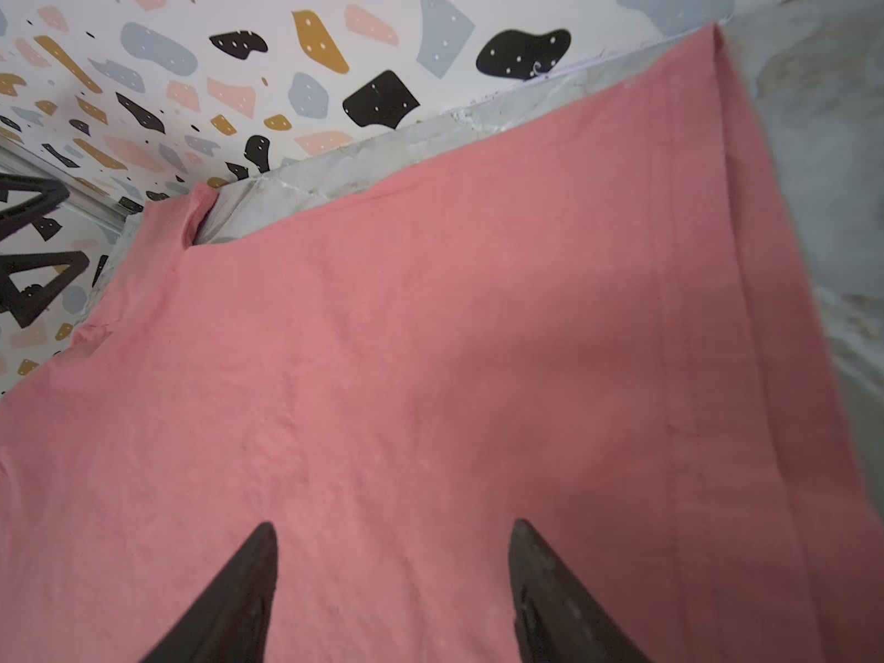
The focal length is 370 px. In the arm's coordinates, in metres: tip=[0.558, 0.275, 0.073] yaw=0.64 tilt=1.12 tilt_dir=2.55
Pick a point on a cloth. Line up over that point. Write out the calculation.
Cloth: pixel (528, 335)
Where the gripper would land: (465, 546)
Offset right in the image ≈ 0.036 m
Offset up in the image ≈ 0.065 m
Image right, in the arm's axes = (cos(yaw), sin(yaw)) = (cos(0.64), sin(0.64)) = (0.802, 0.597)
Image up, in the arm's axes = (-sin(yaw), cos(yaw)) = (-0.597, 0.802)
Move = offset right × image right + offset up × image up = 0.036 × (0.802, 0.597) + 0.065 × (-0.597, 0.802) = (-0.010, 0.074) m
Goal = tip + move = (0.558, 0.275) + (-0.010, 0.074) = (0.548, 0.349) m
Distance to move = √((-0.010)² + 0.074²) = 0.075 m
Lined up already (within 0.02 m)? 0.075 ≥ 0.02, so no
